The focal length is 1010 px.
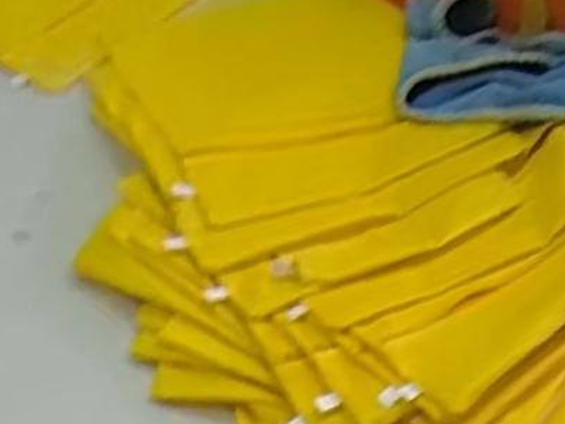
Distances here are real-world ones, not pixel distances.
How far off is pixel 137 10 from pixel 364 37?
213mm

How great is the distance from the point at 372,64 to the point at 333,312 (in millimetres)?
284

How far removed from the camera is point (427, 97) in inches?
31.48

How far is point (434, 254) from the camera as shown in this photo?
0.678 m

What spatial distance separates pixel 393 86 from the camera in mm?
817

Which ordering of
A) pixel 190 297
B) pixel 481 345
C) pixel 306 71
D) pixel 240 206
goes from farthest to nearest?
pixel 306 71, pixel 240 206, pixel 190 297, pixel 481 345

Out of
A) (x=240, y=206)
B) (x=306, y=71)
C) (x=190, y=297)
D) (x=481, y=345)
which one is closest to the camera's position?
(x=481, y=345)

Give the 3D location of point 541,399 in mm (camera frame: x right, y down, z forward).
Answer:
(152, 110, 583)

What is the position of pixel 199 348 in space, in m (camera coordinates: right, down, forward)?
(-0.052, 0.086, 0.635)

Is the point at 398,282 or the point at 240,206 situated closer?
the point at 398,282

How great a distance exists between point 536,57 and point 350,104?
15.5 cm

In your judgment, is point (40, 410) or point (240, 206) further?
point (240, 206)

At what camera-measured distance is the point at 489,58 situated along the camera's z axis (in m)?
0.811

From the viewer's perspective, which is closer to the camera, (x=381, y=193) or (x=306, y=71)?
(x=381, y=193)

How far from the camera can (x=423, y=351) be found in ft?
1.965

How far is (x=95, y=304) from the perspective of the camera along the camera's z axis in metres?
0.679

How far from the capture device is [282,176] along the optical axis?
75.2cm

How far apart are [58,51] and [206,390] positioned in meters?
0.395

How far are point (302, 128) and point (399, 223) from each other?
0.133 m

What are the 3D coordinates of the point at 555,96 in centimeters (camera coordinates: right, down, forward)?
(20.2, -8.6, 73.8)

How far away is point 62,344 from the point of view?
659mm

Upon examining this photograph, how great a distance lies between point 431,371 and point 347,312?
76 millimetres

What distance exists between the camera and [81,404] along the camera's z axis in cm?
62.8
